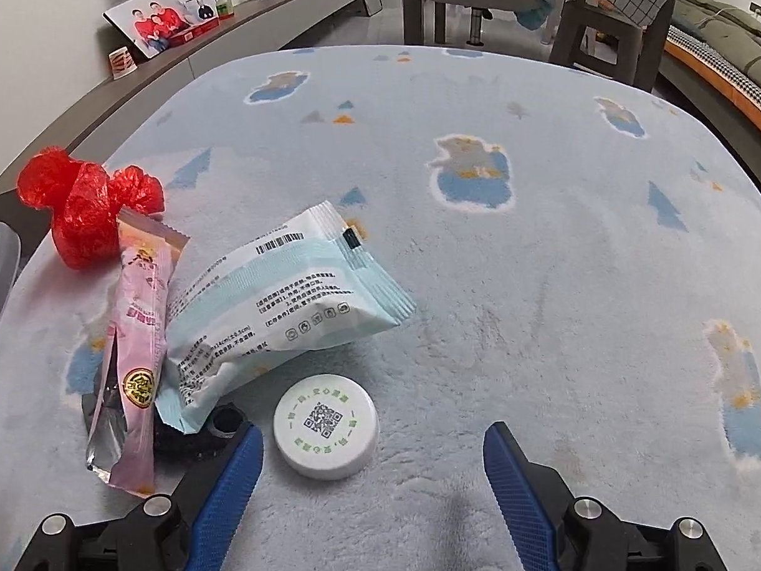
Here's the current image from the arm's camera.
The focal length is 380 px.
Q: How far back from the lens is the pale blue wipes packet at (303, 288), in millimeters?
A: Close to 132 millimeters.
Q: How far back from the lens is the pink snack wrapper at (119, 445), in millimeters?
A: Close to 109 millimeters.
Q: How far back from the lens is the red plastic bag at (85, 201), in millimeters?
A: Close to 168 millimeters.
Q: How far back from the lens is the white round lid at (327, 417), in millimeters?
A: Close to 136 millimeters.
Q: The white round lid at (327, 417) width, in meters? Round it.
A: I'd say 0.04 meters.
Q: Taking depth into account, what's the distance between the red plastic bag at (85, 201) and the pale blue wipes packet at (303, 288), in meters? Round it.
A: roughly 0.16 meters
